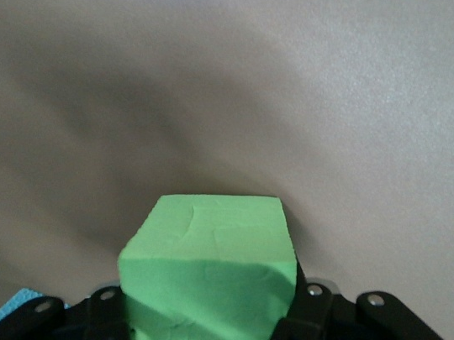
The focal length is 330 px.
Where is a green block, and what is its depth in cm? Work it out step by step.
Location: (207, 268)
Opposite edges: (118, 267), (296, 267)
Span in the image = 296 - 118 = 178 px
Real span ≈ 5.8 cm
Distance from the camera = focal length · real span / span in the image = 330 · 5.8 / 178 = 10.8 cm
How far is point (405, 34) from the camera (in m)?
0.141
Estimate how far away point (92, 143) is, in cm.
16.5
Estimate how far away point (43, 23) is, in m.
0.155
